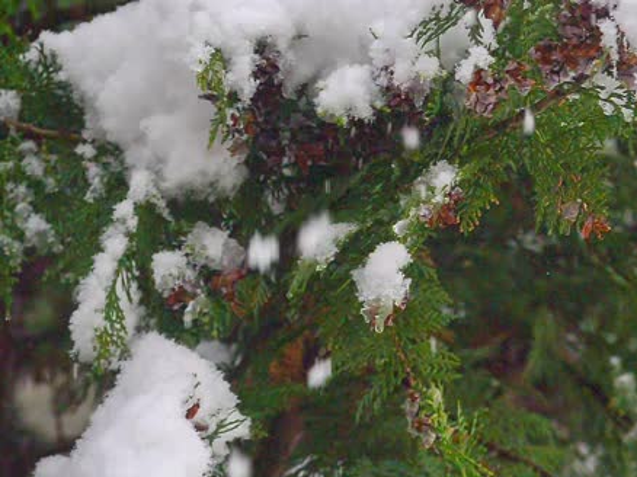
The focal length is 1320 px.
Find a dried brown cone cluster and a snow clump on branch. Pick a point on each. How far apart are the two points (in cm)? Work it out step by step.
Dried brown cone cluster: pixel (310, 134), depth ~ 62.0 cm
Snow clump on branch: pixel (383, 282), depth ~ 57.3 cm
Difference in the image plane ~ 7.8 cm
Depth difference = 62.0 - 57.3 = 4.7 cm
Total distance = sqrt(difference in the image plane**2 + depth difference**2) = sqrt(7.8**2 + 4.7**2) = 9.1 cm
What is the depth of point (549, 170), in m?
0.569
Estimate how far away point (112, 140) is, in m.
0.661
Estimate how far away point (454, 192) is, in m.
0.576
